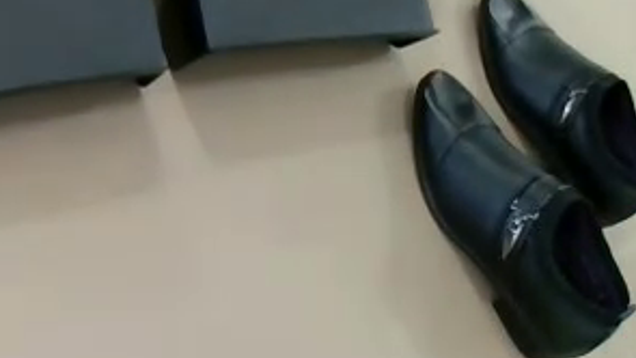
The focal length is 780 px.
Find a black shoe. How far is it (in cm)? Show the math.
Location: (524, 229)
Edge pixels: (424, 77), (596, 344)
Size in the image = sqrt((596 - 424)^2 + (344 - 77)^2) = 318 px
True size: about 26.8 cm
Depth = focal length * true size / size in the image = 780 * 26.8 / 318 = 65.7 cm
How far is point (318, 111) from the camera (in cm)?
62.4
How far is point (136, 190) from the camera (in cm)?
51.7
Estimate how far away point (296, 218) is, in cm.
58.2
